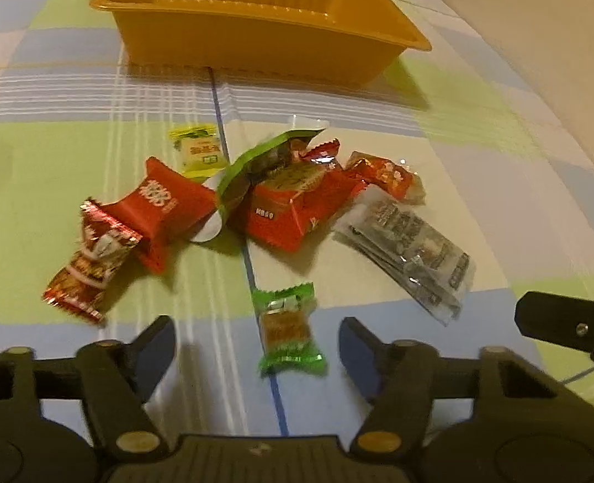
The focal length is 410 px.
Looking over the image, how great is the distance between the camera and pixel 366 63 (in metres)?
0.32

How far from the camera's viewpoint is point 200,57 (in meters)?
0.30

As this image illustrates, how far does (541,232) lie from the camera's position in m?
0.30

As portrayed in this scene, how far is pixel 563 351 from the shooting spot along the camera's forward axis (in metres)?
0.23

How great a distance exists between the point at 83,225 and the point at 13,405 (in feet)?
0.42

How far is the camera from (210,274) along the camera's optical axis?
0.20 meters

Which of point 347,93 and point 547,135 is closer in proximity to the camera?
point 347,93

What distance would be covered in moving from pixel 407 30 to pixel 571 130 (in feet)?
1.03

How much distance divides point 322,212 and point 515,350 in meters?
0.15

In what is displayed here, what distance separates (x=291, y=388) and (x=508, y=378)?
0.11 metres

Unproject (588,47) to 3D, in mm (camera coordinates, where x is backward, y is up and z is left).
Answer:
(-405, 251, -401)

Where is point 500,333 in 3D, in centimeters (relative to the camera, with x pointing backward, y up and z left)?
(-23.1, -5.8, -12.8)

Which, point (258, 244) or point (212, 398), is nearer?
point (212, 398)

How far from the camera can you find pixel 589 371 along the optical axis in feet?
0.75

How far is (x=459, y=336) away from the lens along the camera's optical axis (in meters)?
0.22

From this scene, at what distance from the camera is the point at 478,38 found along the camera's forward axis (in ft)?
1.86

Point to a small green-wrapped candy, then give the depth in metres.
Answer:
(290, 330), 0.184 metres

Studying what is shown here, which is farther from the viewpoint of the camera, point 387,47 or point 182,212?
point 387,47

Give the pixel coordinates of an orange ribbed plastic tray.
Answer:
[256, 10]
